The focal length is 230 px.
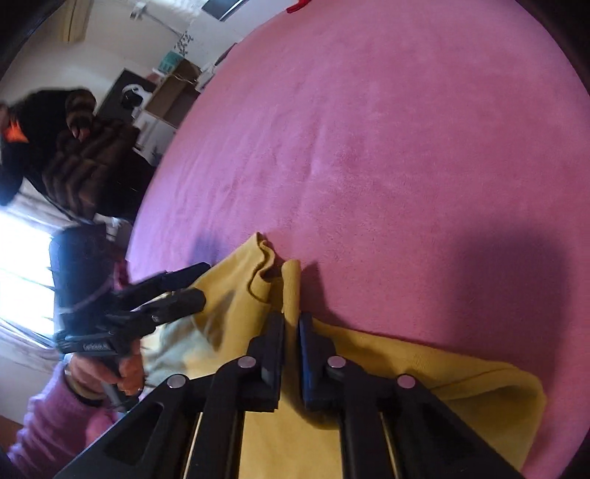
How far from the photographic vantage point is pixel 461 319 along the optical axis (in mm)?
92

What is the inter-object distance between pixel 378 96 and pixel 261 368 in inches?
9.01

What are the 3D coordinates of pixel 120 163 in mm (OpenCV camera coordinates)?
(-700, -392, 679)

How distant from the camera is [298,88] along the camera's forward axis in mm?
246

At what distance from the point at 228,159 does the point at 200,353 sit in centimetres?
26.5

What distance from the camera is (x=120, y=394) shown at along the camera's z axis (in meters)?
0.161

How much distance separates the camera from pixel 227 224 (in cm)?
25.8

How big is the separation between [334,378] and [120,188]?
3.450 feet

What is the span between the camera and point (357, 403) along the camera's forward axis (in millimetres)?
59

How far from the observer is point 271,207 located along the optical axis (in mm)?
212

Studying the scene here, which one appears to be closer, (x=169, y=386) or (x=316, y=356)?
(x=169, y=386)

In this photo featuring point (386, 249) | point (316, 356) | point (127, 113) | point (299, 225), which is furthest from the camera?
point (127, 113)

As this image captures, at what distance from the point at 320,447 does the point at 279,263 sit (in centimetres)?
14.5

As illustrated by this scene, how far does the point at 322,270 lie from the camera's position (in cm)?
15.9

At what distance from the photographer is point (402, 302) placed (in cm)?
11.8

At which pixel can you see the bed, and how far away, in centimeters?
[369, 147], 15.6 centimeters

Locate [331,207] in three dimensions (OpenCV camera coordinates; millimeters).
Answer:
(31, -38, 167)

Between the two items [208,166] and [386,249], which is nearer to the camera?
[386,249]
